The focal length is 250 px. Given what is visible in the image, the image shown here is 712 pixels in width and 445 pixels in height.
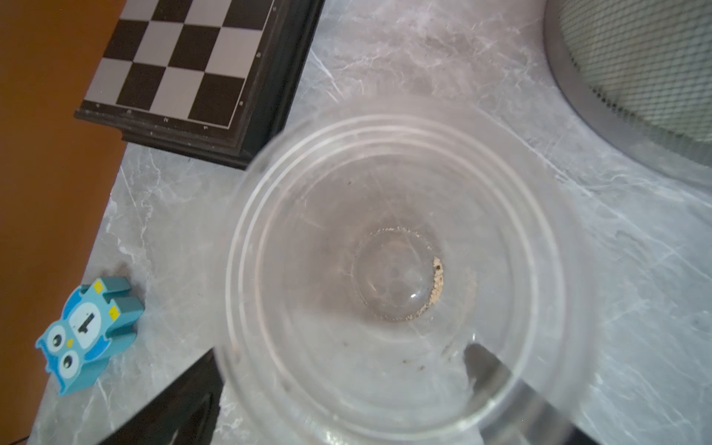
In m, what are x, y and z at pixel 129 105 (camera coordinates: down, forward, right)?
(-0.080, 0.189, -0.167)

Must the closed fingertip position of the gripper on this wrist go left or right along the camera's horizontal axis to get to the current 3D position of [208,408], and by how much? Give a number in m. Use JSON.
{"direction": "left", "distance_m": 0.046}

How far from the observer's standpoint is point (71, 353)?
0.180 metres

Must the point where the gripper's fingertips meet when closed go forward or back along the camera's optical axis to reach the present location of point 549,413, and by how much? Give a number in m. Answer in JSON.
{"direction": "back", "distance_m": 0.033}

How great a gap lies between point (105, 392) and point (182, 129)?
196mm

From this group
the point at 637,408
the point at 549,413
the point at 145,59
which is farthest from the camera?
the point at 145,59

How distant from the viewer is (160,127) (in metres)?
0.177

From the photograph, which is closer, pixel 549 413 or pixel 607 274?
pixel 549 413

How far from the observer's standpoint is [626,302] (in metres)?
0.137

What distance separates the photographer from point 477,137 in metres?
0.169

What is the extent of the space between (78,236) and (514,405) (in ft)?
1.080

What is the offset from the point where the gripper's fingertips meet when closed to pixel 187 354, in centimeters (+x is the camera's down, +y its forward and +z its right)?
(4.3, 8.6, -11.7)

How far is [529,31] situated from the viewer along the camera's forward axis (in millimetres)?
177

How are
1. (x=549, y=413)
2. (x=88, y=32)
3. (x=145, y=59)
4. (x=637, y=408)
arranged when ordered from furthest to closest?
(x=88, y=32)
(x=145, y=59)
(x=637, y=408)
(x=549, y=413)

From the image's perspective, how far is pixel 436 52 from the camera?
18.8cm

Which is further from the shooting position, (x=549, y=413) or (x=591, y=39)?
(x=591, y=39)

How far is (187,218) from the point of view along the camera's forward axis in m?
0.204

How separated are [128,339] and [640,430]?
32.0 centimetres

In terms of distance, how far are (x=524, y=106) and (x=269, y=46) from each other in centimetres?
17.9

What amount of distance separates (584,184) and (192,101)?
0.263 m

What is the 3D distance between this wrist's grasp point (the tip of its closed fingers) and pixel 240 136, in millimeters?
140

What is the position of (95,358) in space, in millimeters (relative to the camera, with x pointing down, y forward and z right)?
(93, 176, -179)

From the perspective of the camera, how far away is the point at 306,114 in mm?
200

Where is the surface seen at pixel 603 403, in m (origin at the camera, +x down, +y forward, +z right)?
(0.091, 0.131, 0.135)

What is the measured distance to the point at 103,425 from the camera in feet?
0.605

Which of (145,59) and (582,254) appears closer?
(582,254)

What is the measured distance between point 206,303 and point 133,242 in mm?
89
